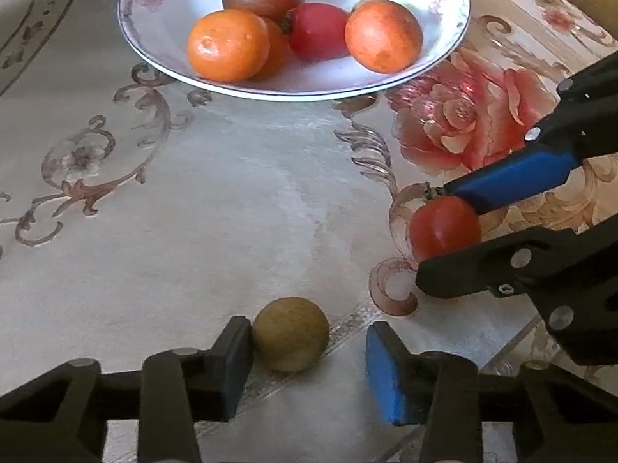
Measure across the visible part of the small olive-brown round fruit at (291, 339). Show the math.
Actual size ≈ 2.5 cm
Opposite edges: (291, 296), (291, 372)
Size in pixels = 372 - 296 = 76 px
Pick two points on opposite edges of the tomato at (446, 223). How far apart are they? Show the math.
Actual size ≈ 2.8 cm
Opposite edges: (408, 235), (477, 214)
Size in pixels = √((477 - 408)² + (235 - 214)²) = 72 px
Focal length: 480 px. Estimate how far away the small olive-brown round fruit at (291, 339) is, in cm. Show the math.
Depth = focal length · actual size / size in pixels = 480 · 2.5 / 76 = 15.8 cm
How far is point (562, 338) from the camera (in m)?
0.107
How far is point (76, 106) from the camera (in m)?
0.221
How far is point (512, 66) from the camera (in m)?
0.243
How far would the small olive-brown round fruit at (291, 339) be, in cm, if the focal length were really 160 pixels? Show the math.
Depth = focal length · actual size / size in pixels = 160 · 2.5 / 76 = 5.3 cm
